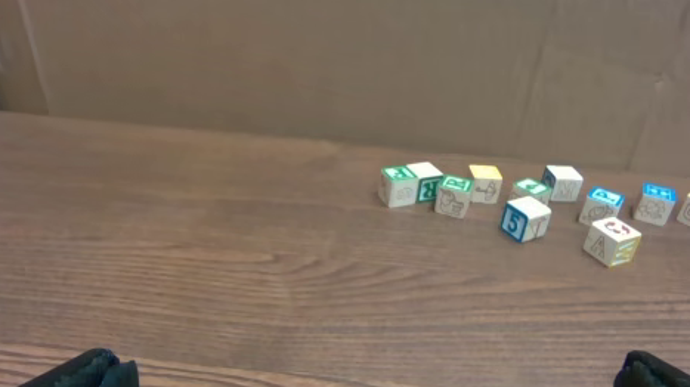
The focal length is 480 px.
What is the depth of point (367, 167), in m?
0.566
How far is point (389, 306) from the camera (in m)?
0.360
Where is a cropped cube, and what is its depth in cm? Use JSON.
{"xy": [525, 222], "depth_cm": 43.7}
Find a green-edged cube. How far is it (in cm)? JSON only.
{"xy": [452, 201], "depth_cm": 47.2}
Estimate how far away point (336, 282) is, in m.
0.378
